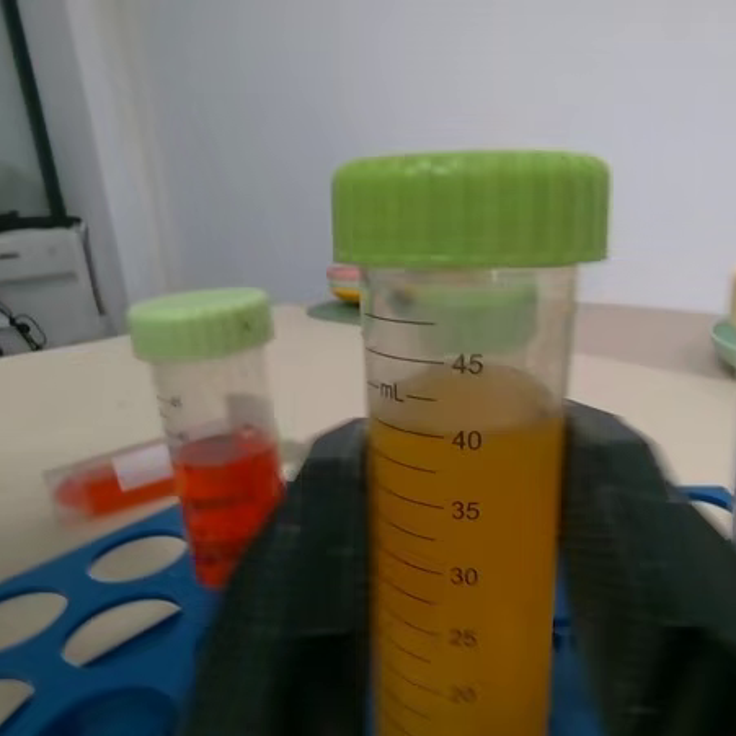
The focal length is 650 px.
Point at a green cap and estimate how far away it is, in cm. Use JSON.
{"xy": [439, 211], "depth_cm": 6.9}
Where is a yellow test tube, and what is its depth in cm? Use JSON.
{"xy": [467, 243], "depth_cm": 7.0}
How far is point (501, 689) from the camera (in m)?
0.086
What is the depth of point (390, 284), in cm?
7.6
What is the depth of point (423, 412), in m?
0.077
